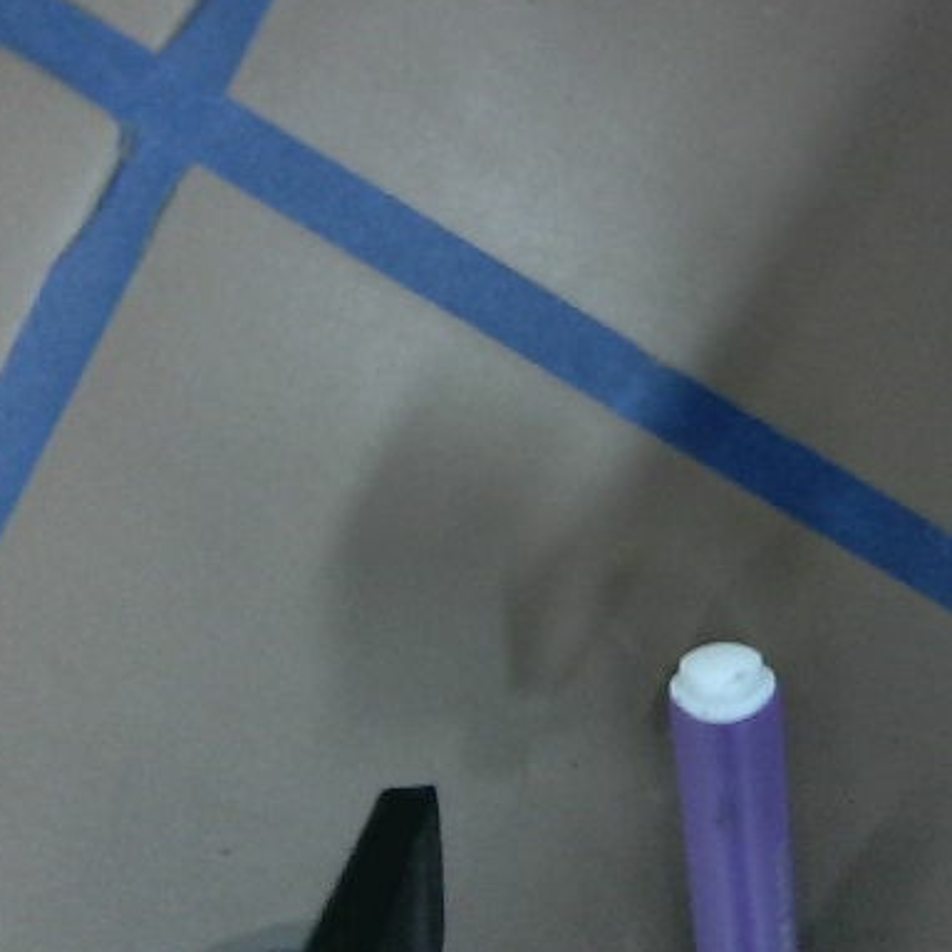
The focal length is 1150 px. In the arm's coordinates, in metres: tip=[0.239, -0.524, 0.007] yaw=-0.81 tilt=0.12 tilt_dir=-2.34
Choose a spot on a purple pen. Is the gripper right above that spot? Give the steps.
Purple pen: pixel (727, 730)
Going straight down, the gripper lands at: (730, 800)
Error right in the image ≈ 0.000 m
Error up in the image ≈ 0.013 m
Image right, in the arm's axes = (cos(yaw), sin(yaw)) = (cos(-0.81), sin(-0.81)) = (0.689, -0.724)
Image up, in the arm's axes = (-sin(yaw), cos(yaw)) = (0.724, 0.689)
Move = error right × image right + error up × image up = 0.000 × (0.689, -0.724) + 0.013 × (0.724, 0.689) = (0.009, 0.009) m
Goal = tip + move = (0.239, -0.524) + (0.009, 0.009) = (0.248, -0.515) m
Distance to move = √(0.009² + 0.009²) = 0.013 m
Lined up (within 0.02 m)? 0.013 < 0.02, so yes
